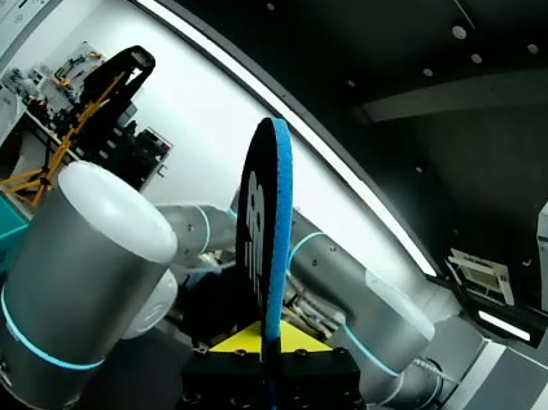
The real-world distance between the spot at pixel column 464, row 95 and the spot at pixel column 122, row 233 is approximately 2.16 m.
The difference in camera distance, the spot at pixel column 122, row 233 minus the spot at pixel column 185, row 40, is -2.66 m.
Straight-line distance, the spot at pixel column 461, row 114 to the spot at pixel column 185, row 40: 3.14 m.
